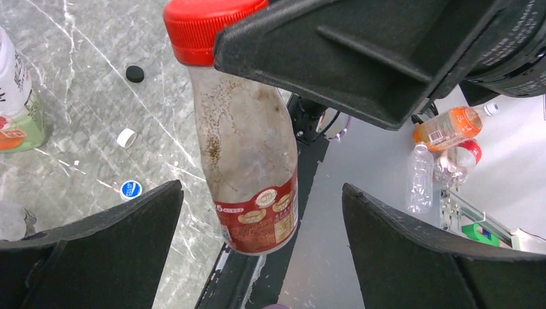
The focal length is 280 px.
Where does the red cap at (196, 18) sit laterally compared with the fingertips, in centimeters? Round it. left: 2 centimeters
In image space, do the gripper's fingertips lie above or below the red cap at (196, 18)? below
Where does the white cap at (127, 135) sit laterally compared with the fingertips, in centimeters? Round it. left: 22 centimeters
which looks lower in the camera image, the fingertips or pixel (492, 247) pixel (492, 247)
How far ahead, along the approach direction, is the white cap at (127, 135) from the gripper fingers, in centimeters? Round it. 21 centimeters
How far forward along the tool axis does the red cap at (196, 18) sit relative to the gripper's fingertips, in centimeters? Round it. 1 centimeter
